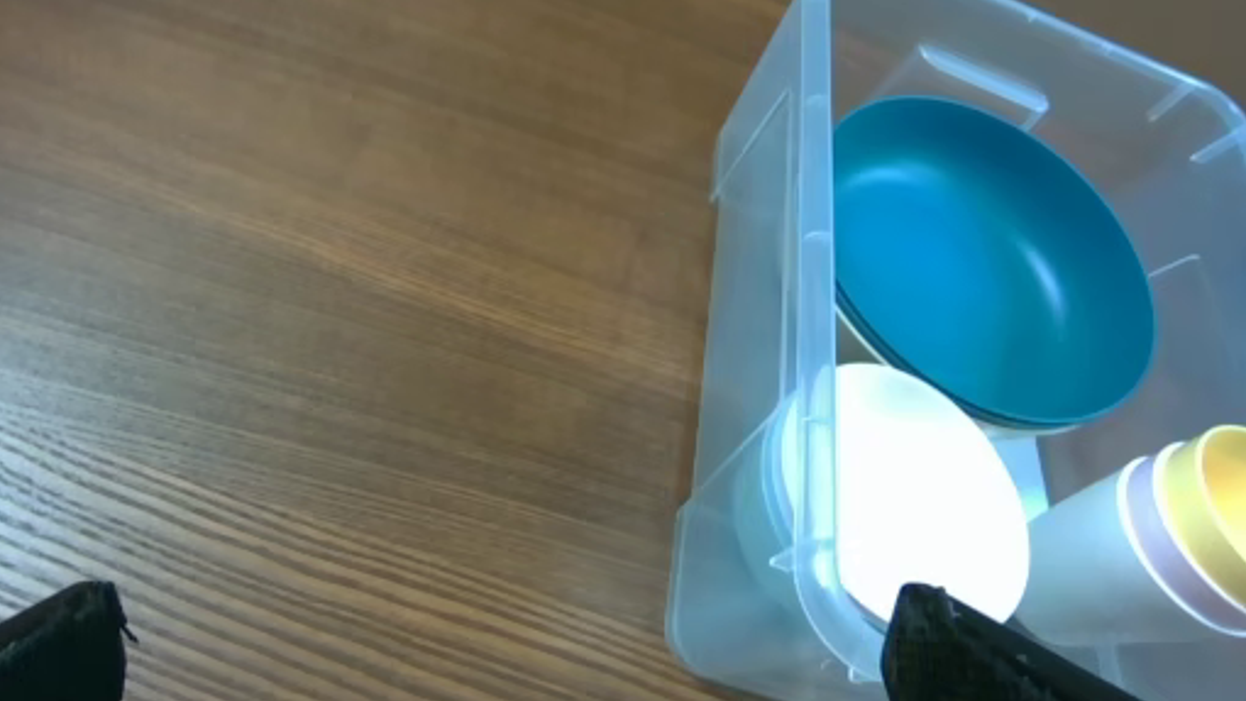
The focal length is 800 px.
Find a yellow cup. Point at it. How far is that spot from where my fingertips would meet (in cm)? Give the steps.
Where the fingertips would meet: at (503, 622), depth ≈ 9.5 cm
Yellow cup: at (1227, 472), depth ≈ 31.1 cm
Ahead = object depth − fingertip depth = 31.1 − 9.5 = 21.6 cm
Right of the fingertips ≈ 28.5 cm
Down from the fingertips ≈ 1.8 cm
Straight-line distance = √(ahead² + right² + down²) = √(21.6² + 28.5² + 1.8²) = 35.8 cm
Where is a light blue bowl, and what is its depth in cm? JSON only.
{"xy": [988, 269], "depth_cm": 47.1}
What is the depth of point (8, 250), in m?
0.348
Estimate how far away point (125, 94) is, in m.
0.407
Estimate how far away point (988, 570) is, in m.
0.316
